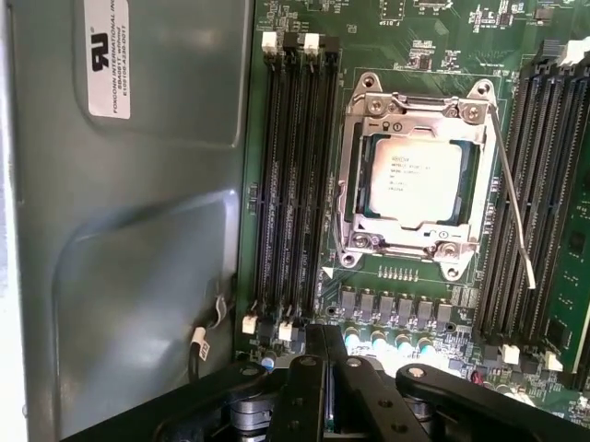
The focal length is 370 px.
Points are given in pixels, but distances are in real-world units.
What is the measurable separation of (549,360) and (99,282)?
0.20m

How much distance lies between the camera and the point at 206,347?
177 mm

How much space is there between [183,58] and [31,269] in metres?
0.09

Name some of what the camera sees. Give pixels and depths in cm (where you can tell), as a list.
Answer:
- cpu (416, 180): 18.2 cm
- green board (395, 36): 17.9 cm
- thin wire lever (515, 212)

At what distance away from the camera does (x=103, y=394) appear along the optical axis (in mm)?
110

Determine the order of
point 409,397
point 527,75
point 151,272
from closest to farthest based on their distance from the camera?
point 409,397
point 151,272
point 527,75

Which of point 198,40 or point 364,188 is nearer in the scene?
point 198,40

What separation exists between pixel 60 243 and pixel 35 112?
29 mm

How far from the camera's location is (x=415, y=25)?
0.18m

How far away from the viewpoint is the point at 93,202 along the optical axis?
92mm

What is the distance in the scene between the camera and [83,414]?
101 mm

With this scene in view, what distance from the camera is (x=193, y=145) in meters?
0.14

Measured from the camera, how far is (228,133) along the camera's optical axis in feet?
0.59

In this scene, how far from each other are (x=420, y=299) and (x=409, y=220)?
4.5 centimetres

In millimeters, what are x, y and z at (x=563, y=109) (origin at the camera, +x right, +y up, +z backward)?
(127, 55, -170)

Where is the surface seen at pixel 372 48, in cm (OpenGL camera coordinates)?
(3.9, 8.9, -18.2)

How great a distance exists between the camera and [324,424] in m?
0.08

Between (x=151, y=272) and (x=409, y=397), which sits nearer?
(x=409, y=397)
